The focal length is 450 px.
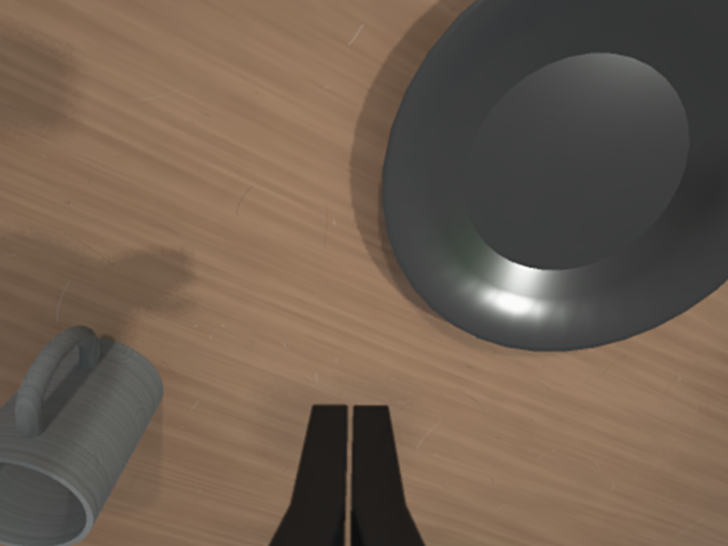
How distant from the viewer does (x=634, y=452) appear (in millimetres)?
323

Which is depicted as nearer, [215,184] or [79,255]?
[215,184]

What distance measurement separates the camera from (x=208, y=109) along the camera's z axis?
212mm

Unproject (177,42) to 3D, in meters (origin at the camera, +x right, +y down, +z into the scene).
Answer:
(-0.081, -0.101, 0.198)

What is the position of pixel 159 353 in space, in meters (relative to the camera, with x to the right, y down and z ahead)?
(-0.126, 0.049, 0.282)

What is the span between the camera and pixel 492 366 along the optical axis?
0.285m

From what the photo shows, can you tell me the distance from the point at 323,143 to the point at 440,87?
6.2 centimetres

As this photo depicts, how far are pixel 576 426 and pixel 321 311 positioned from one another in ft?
0.640

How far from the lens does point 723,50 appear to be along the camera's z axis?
186mm

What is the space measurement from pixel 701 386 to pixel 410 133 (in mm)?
259

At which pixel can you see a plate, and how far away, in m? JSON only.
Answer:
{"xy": [599, 141], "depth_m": 0.213}

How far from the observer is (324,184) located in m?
0.229

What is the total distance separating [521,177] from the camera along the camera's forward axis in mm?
222

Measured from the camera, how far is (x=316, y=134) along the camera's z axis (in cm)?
21.7

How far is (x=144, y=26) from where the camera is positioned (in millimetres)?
195

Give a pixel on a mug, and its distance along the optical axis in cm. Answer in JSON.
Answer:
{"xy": [58, 445], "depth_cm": 21.6}

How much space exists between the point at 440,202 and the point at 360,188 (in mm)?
41
